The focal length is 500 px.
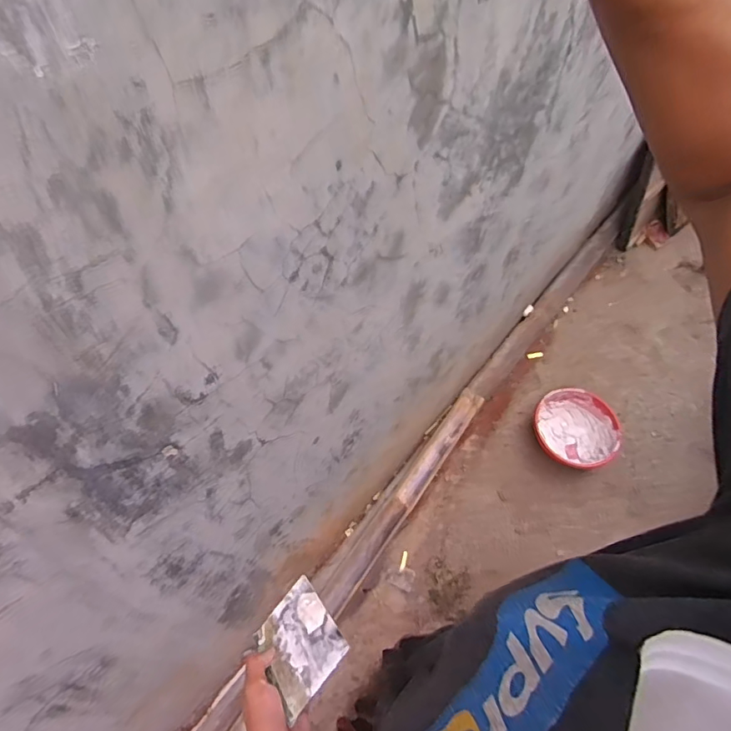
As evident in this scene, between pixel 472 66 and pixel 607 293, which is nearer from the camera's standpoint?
pixel 472 66

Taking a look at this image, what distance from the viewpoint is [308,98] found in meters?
0.393

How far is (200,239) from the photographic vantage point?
0.383 m

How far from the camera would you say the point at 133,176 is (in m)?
0.312

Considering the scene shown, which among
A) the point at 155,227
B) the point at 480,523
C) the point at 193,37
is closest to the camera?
the point at 193,37

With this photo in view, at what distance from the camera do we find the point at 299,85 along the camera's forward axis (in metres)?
0.377

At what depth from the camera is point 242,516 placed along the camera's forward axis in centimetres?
72.6

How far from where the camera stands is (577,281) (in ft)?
5.753

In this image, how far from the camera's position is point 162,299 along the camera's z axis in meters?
0.386

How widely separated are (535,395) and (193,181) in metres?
1.386

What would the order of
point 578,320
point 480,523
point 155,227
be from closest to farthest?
1. point 155,227
2. point 480,523
3. point 578,320

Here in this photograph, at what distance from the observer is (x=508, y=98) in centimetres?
67.1

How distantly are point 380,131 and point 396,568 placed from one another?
1.078 metres

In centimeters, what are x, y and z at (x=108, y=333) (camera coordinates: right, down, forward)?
(-18.6, -2.3, 36.4)

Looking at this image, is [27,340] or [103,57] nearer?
[103,57]

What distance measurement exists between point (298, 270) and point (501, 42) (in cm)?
34.7

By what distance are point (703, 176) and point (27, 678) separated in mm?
736

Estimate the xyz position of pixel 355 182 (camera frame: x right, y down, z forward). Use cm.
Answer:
(-1.0, -18.4, 50.4)

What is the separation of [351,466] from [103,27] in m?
0.861

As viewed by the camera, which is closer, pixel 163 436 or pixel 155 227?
pixel 155 227

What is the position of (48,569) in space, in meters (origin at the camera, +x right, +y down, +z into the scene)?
(-0.284, 0.183, 0.449)

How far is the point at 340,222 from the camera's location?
20.67 inches

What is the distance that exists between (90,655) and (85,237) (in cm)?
53.2
